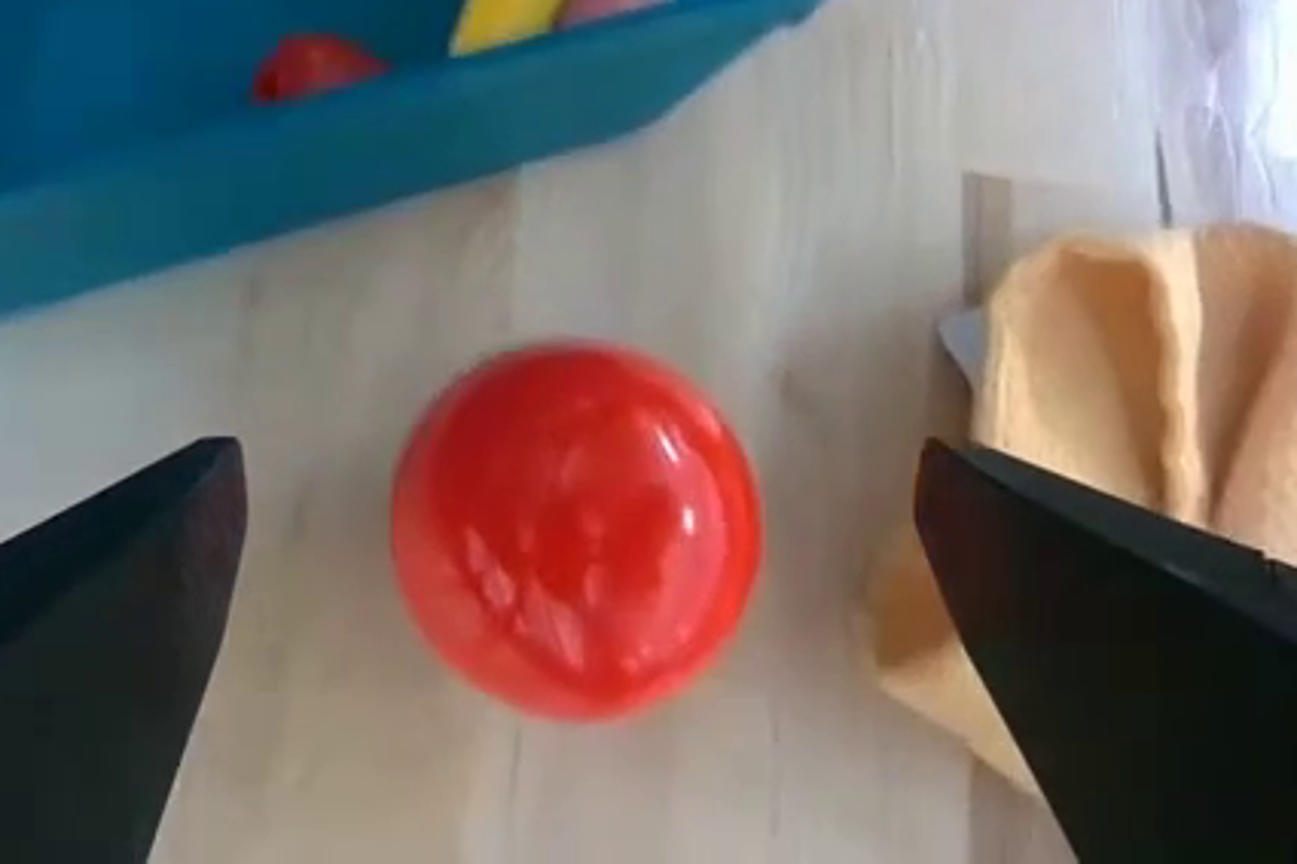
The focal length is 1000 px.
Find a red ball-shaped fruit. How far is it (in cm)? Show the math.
Pixel: (575, 532)
Endpoints: (575, 343), (575, 722)
Apparent size = 722 − 343 = 379 px
Physical size ≈ 5.3 cm
Depth = focal length × physical size / apparent size = 1000 × 5.3 / 379 = 14.0 cm
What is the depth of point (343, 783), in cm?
15.8
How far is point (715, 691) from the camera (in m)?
0.169
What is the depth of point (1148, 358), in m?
0.170
